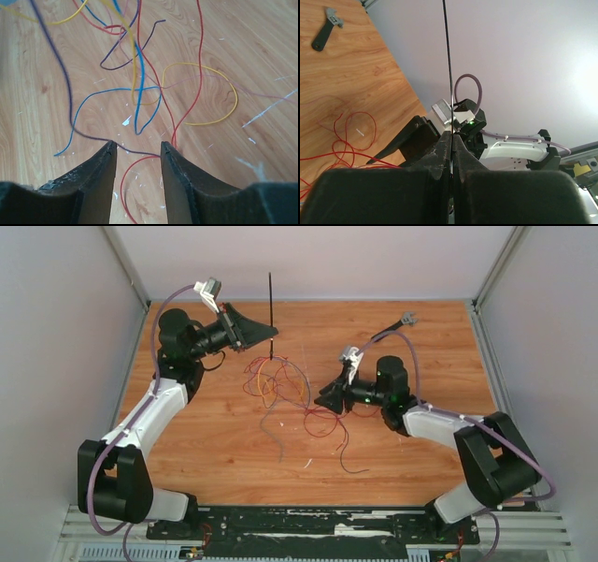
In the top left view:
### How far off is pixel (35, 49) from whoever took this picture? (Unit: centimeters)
43.4 centimeters

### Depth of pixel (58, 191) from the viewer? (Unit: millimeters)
63 millimeters

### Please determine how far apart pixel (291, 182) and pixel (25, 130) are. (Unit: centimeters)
36.9 centimeters

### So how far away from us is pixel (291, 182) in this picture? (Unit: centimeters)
23.1 centimeters

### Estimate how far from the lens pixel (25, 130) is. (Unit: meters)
0.340 meters

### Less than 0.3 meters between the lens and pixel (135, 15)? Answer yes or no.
no

